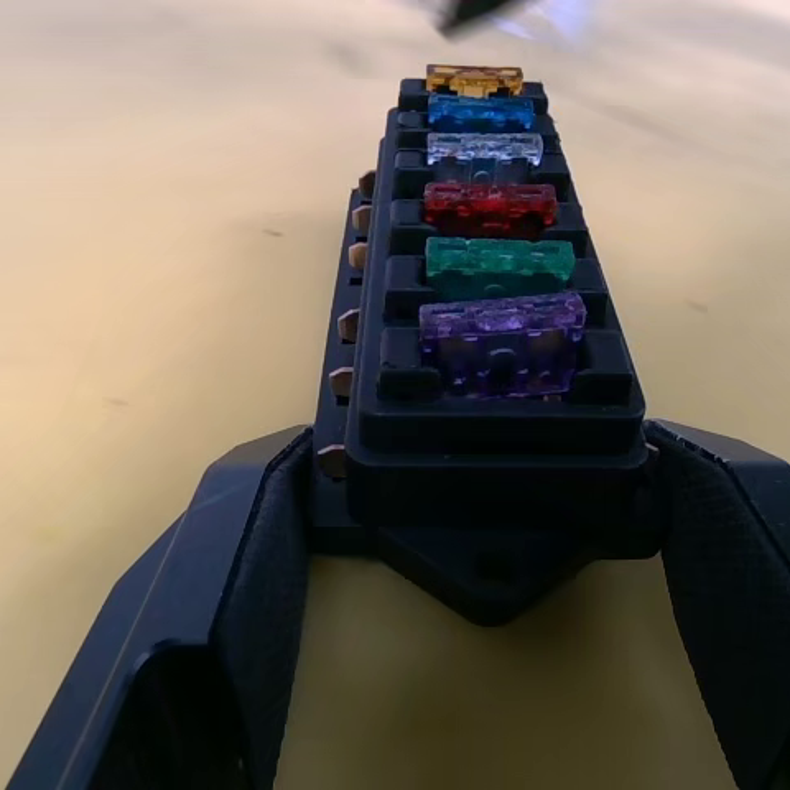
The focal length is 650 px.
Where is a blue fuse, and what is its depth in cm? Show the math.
Pixel: (453, 114)
Edges: (428, 112), (533, 115)
Apparent span = √((533 − 428)² + (115 − 112)²) = 105 px
Physical span ≈ 2.3 cm
Depth = focal length × physical span ÷ apparent span = 650 × 2.3 ÷ 105 = 14.2 cm
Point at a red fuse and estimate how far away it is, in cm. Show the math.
Pixel: (463, 209)
Edges: (425, 210), (555, 210)
Apparent span = 555 − 425 = 130 px
Physical span ≈ 2.3 cm
Depth = focal length × physical span ÷ apparent span = 650 × 2.3 ÷ 130 = 11.5 cm
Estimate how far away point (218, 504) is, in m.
0.070
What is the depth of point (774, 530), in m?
0.064
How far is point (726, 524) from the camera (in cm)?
7.2
